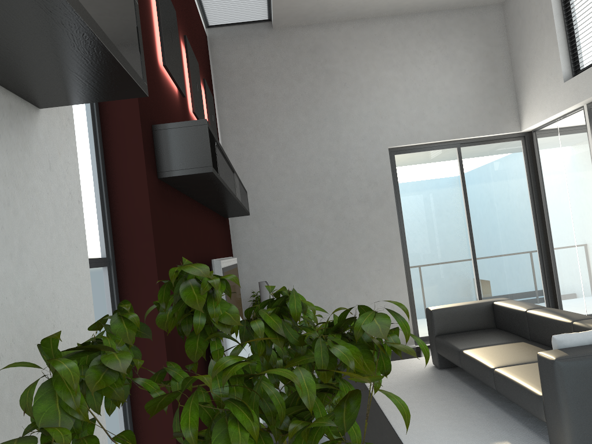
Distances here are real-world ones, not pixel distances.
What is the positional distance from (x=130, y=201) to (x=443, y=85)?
18.2 ft

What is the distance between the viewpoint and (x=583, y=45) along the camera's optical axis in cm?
573

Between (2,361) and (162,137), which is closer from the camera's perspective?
(2,361)

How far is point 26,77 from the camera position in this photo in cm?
120

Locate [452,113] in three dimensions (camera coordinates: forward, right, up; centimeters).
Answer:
(700, 214, 149)

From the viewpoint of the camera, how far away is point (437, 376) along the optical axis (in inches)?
209

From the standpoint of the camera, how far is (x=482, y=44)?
707cm

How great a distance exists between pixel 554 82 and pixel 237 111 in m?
3.94

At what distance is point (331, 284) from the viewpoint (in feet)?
22.4

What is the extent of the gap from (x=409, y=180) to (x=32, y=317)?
6.24 meters

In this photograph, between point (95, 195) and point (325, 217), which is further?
point (325, 217)

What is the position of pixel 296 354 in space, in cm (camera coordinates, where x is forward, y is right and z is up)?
(104, 0, -27)

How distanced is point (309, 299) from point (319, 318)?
0.29 meters

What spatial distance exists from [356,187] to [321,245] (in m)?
0.92

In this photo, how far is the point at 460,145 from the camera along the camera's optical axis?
7107 mm

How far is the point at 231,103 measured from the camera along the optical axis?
691 cm

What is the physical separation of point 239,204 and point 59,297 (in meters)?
3.46

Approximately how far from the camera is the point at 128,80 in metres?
1.30

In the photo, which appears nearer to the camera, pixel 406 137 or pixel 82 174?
pixel 82 174

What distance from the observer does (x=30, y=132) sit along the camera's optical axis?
1.36m

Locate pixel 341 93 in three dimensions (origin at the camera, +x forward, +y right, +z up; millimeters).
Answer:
(6968, 625, 1748)

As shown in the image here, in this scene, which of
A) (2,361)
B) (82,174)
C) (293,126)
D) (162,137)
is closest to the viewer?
(2,361)

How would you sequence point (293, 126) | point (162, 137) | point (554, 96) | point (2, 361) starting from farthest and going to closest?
point (293, 126) → point (554, 96) → point (162, 137) → point (2, 361)
